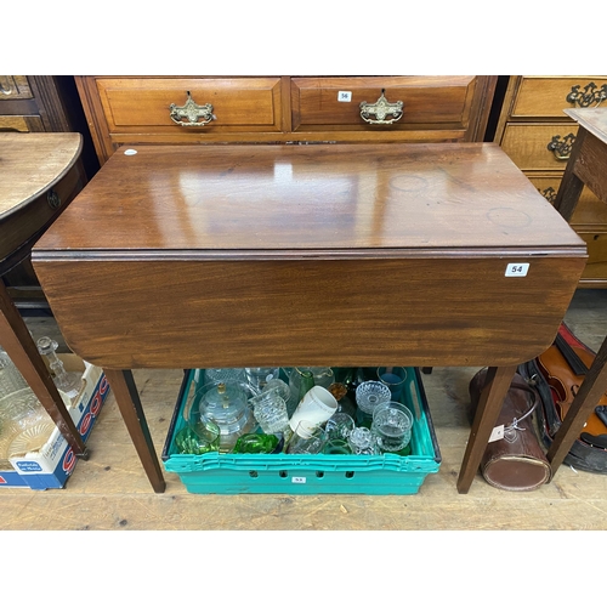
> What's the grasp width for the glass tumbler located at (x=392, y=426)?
0.3 feet
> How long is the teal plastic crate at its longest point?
1.9 feet
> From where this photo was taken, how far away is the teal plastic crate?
4.4 feet
